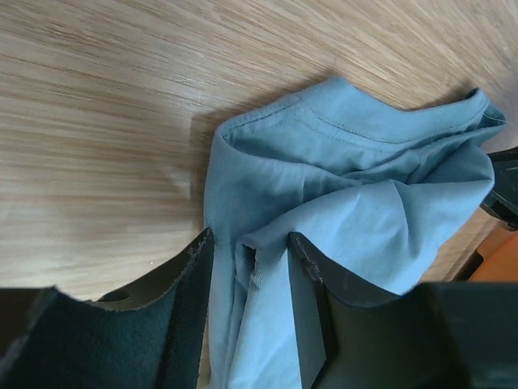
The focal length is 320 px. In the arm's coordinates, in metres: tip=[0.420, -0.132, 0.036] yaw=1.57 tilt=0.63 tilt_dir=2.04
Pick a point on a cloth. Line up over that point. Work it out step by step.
Cloth: pixel (384, 220)
Going straight down, the gripper lands at: (252, 235)
Gap right in the image ≈ 0.089 m
Gap up in the image ≈ -0.024 m, after correcting for the viewing angle (in raw pixels, the point is above the landing spot)
Image right, in the arm's axes = (cos(yaw), sin(yaw)) = (cos(1.57), sin(1.57)) = (0.001, 1.000)
Image up, in the arm's axes = (-sin(yaw), cos(yaw)) = (-1.000, 0.001)
Move = gap right × image right + gap up × image up = 0.089 × (0.001, 1.000) + (-0.024) × (-1.000, 0.001) = (0.024, 0.089) m
New position = tip + move = (0.420, -0.132) + (0.024, 0.089) = (0.444, -0.043) m
Distance to move = √(0.024² + 0.089²) = 0.092 m
Lined up before the move (within 0.02 m)? 0.092 ≥ 0.02, so no
